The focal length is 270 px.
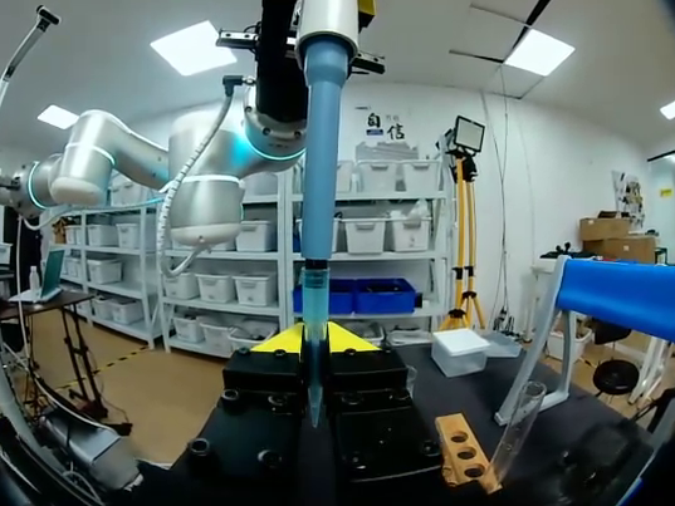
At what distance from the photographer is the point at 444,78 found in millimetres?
2100

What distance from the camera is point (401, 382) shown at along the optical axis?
83 mm

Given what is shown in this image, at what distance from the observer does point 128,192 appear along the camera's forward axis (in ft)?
6.314

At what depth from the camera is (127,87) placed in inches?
66.73

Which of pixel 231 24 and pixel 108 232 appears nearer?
pixel 231 24

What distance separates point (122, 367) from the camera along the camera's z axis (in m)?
1.477

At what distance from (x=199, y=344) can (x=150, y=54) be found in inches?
103.26

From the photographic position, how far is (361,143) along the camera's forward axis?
91.10 inches

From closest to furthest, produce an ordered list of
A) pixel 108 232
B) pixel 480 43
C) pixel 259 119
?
pixel 259 119, pixel 480 43, pixel 108 232

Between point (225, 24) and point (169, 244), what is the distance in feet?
6.497

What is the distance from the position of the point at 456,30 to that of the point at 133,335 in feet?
13.159

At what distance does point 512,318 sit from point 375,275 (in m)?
1.585

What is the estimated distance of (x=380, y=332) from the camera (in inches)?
77.93

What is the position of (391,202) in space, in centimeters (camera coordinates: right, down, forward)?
(45.6, -41.5, 216.3)

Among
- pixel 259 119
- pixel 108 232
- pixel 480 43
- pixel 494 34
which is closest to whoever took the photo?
pixel 259 119

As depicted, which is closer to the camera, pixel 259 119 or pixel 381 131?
pixel 259 119

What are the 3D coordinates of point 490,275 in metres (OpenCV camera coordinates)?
(1.502, 0.251, 2.282)

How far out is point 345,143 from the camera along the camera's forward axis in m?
2.322

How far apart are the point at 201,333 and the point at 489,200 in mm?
2948

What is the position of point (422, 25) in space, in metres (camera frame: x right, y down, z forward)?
(0.701, -1.685, 1.373)

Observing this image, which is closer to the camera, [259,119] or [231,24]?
[259,119]

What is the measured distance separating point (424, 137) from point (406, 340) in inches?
71.99

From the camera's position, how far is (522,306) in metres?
2.298
